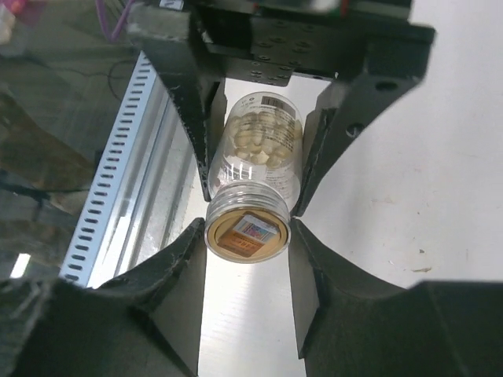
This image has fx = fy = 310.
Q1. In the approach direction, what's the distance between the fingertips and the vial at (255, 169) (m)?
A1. approx. 0.022 m

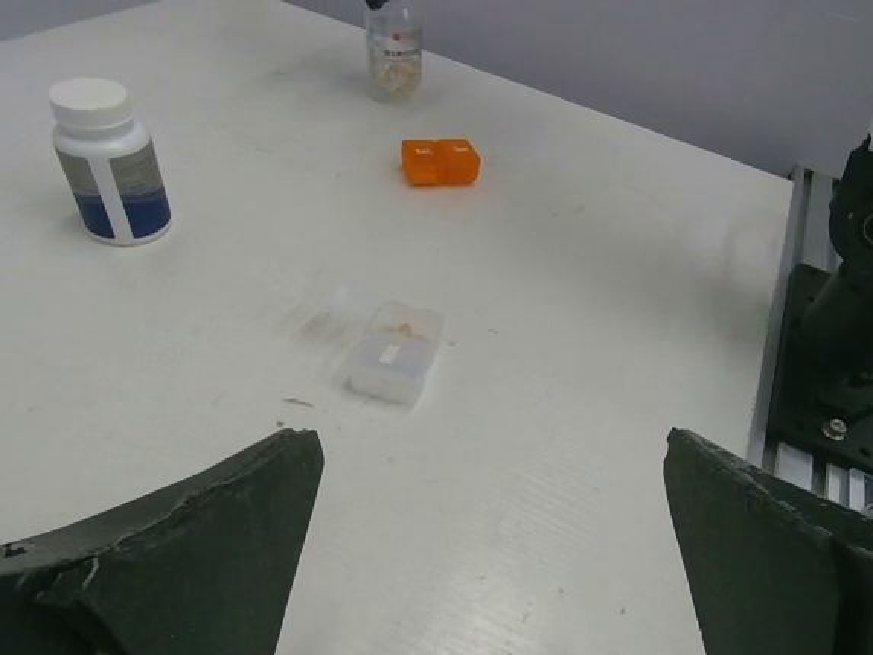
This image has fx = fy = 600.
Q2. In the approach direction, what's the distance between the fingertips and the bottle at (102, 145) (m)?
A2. approx. 0.226 m

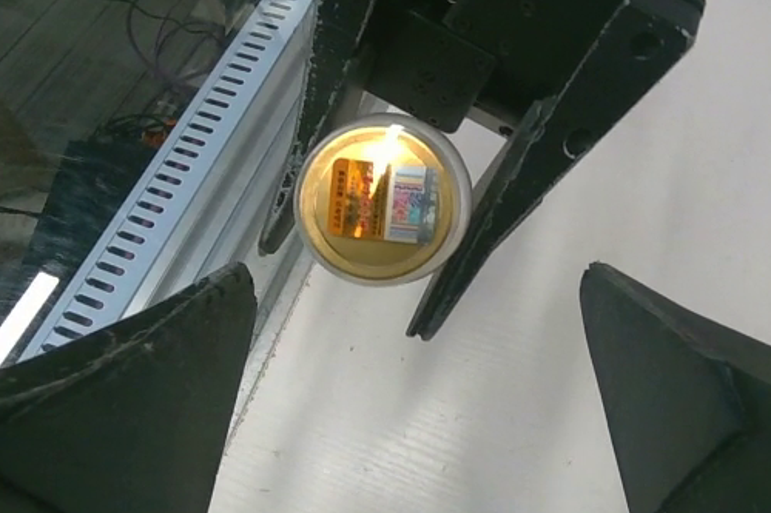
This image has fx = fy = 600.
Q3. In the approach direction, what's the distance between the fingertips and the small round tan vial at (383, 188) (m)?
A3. approx. 0.012 m

